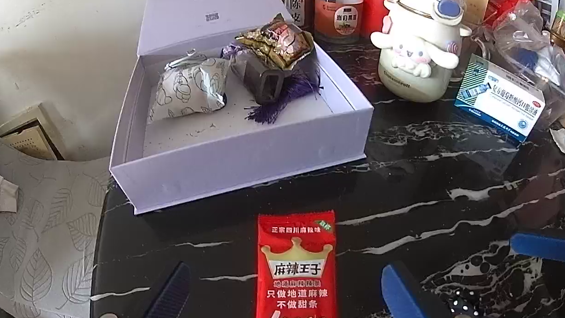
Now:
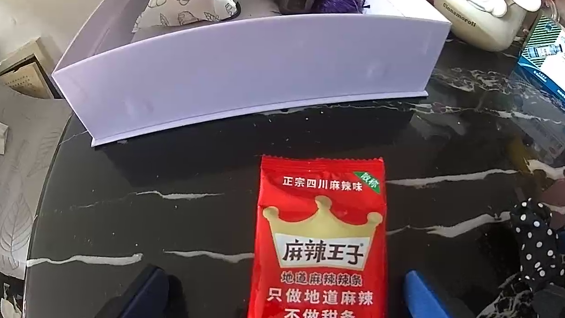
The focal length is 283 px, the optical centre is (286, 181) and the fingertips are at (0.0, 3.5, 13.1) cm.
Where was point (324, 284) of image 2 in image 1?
[298, 286]
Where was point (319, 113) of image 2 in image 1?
[288, 182]
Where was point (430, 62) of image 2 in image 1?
[362, 137]
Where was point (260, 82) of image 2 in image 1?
[248, 168]
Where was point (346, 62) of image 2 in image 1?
[302, 149]
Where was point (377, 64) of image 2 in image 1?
[324, 146]
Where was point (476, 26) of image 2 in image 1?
[410, 87]
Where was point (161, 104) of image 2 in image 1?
[185, 185]
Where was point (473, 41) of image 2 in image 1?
[411, 97]
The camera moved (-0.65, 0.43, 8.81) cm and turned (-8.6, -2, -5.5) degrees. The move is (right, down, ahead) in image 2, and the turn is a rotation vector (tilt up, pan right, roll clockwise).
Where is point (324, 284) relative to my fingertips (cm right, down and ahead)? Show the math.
Same point in image 1: (298, 286)
Lens distortion: too large to triangulate
Depth by eye ≈ 10.3 cm
Right of the camera ≈ 1.4 cm
Down from the camera ≈ 4.0 cm
Offset = (right, down, depth) − fingertips = (1.4, 4.0, 10.3) − (0.0, 3.5, 13.1) = (1.4, 0.5, -2.8) cm
Would the fingertips close on that exact spot? maybe
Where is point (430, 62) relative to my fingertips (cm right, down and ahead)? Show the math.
Same point in image 1: (362, 137)
Lens distortion: too large to triangulate
Depth by eye ≈ 14.8 cm
Right of the camera ≈ 8.9 cm
Down from the camera ≈ -7.4 cm
Offset = (right, down, depth) − fingertips = (8.9, -7.4, 14.8) − (0.0, 3.5, 13.1) = (8.9, -10.9, 1.7) cm
Would the fingertips close on that exact spot? no
